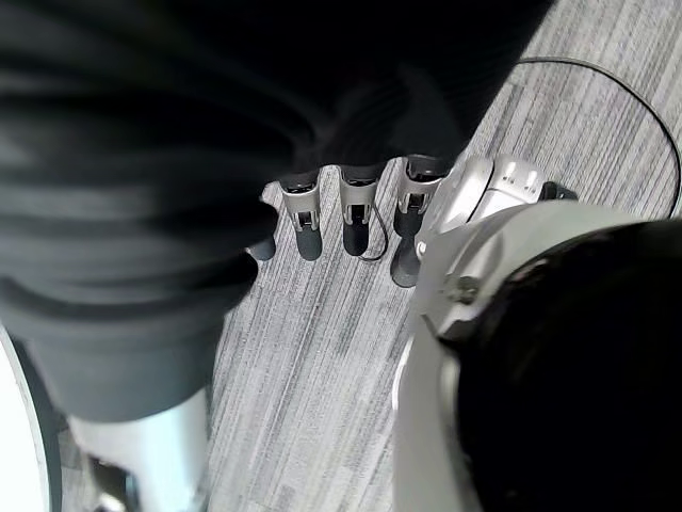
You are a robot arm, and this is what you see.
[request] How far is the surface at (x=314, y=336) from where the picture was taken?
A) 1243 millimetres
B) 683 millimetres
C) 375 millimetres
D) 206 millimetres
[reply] B
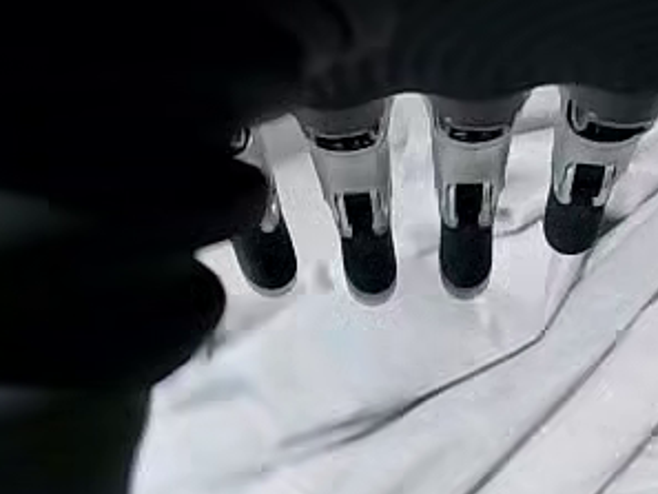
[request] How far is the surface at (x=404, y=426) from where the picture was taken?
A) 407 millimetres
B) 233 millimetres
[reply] A
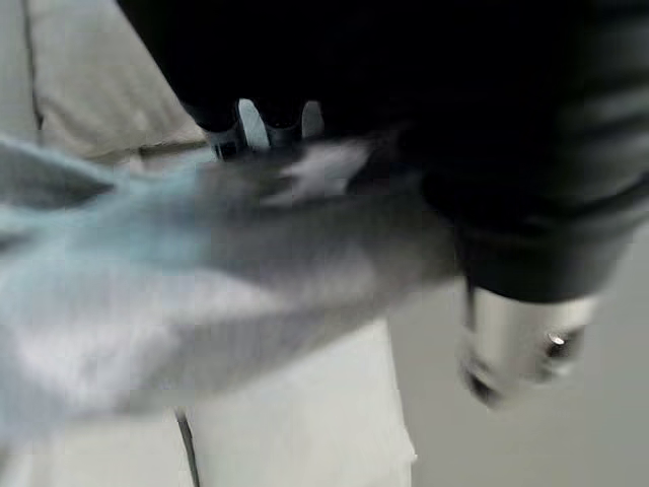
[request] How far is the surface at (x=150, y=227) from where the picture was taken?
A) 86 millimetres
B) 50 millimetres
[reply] A
